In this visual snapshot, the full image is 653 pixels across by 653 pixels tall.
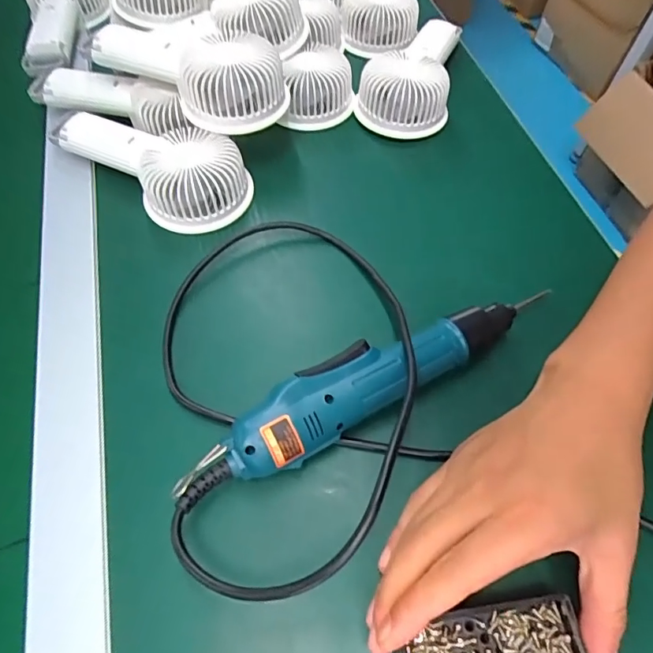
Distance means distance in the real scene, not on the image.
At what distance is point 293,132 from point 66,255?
0.741ft

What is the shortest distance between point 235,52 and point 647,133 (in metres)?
1.274

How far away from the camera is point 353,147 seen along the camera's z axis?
1.443ft

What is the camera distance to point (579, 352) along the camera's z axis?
0.273 meters

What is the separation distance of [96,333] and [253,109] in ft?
0.682

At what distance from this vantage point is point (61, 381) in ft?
1.027

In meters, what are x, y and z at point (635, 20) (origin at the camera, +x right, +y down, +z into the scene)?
(1.043, -1.032, 1.583)

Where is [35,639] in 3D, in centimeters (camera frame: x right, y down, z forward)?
(-14.9, 16.0, 23.9)

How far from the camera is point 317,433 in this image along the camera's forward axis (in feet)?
0.876

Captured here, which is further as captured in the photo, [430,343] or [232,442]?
[430,343]

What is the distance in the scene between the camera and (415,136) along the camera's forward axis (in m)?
0.433

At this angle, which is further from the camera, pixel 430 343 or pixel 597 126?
pixel 597 126

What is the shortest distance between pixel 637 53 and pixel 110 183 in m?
1.346

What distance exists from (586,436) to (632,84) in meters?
1.315

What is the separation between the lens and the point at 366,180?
44.6 centimetres

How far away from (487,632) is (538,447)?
9.5 cm

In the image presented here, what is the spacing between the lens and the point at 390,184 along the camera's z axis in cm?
45.0

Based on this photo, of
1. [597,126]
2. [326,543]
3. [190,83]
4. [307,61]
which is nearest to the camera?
[326,543]

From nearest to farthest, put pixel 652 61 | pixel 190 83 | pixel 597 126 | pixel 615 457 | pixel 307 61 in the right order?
pixel 615 457, pixel 190 83, pixel 307 61, pixel 652 61, pixel 597 126

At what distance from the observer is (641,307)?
287 millimetres

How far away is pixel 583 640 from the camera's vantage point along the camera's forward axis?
0.221m

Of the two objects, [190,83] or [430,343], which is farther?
[190,83]

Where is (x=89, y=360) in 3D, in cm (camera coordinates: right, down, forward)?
(-16.2, 2.4, 32.1)
